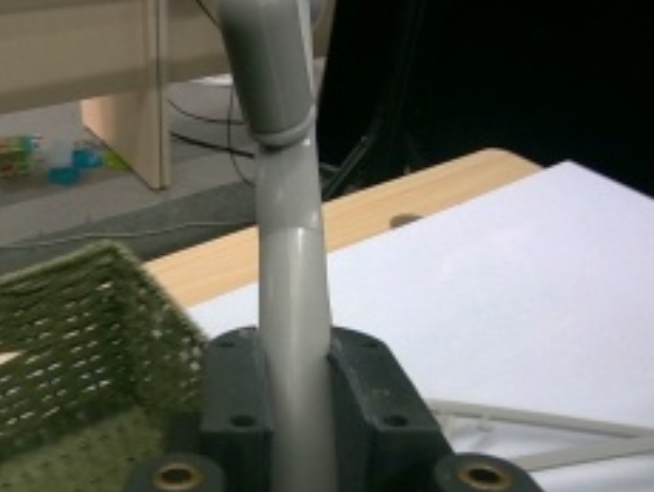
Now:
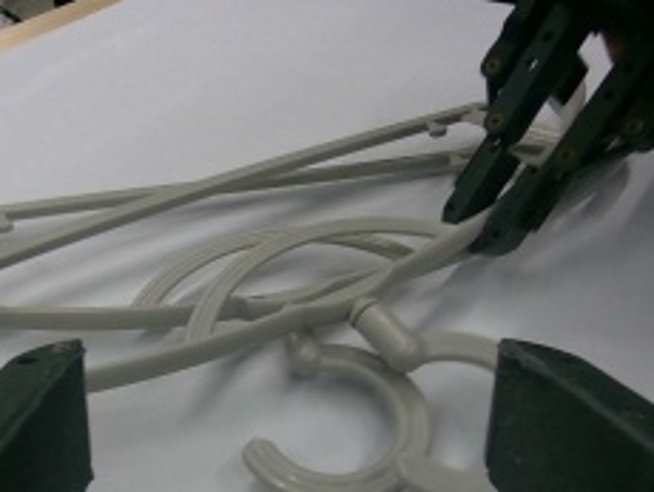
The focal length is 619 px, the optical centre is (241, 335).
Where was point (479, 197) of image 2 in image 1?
out of view
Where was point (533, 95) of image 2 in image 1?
out of view
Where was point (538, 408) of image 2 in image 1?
on the gripper
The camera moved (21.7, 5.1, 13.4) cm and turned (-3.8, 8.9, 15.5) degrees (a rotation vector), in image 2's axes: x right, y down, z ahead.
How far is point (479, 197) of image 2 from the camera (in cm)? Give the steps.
In image 1: out of view, so can't triangulate
Depth ≈ 25.5 cm
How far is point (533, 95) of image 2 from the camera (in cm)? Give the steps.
In image 1: out of view, so can't triangulate
Depth ≈ 24.2 cm
